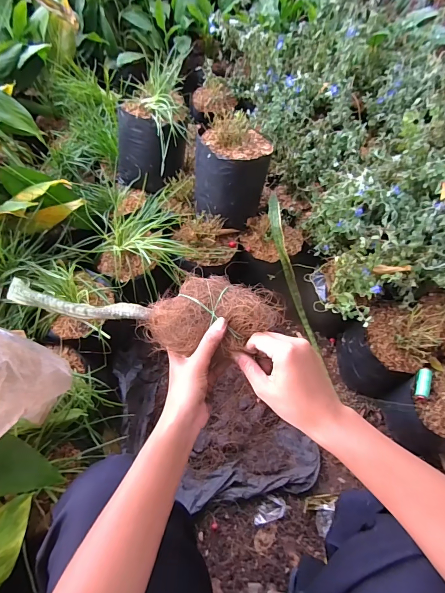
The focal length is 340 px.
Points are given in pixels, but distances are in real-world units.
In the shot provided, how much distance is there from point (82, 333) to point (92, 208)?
28.3 cm

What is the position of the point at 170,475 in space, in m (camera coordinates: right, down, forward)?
(-0.050, 0.172, 0.327)

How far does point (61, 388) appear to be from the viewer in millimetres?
476

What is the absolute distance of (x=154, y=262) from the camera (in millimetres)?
712

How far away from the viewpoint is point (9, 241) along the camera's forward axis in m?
0.637

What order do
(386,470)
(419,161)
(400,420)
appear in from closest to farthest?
(386,470)
(400,420)
(419,161)

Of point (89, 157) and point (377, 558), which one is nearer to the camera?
point (377, 558)

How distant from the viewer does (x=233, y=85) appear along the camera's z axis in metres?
1.022

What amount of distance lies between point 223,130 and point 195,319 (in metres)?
0.472

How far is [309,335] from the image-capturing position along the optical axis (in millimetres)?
789

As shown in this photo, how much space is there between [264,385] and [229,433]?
0.409m

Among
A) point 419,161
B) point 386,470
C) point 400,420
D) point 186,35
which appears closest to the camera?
point 386,470

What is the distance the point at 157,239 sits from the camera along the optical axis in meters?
0.722

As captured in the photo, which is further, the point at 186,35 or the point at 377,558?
the point at 186,35

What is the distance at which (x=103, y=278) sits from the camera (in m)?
0.707

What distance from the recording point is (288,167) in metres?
0.842

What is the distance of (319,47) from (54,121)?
30.16 inches

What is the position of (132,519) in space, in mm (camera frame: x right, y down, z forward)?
(-81, 200, 304)

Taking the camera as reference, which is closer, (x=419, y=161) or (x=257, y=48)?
(x=419, y=161)

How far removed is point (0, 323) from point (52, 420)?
26.0 cm

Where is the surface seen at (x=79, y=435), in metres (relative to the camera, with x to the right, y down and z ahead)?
(-0.243, 0.235, 0.576)

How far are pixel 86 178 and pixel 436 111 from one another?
912 mm

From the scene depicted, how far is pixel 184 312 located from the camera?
1.176 feet
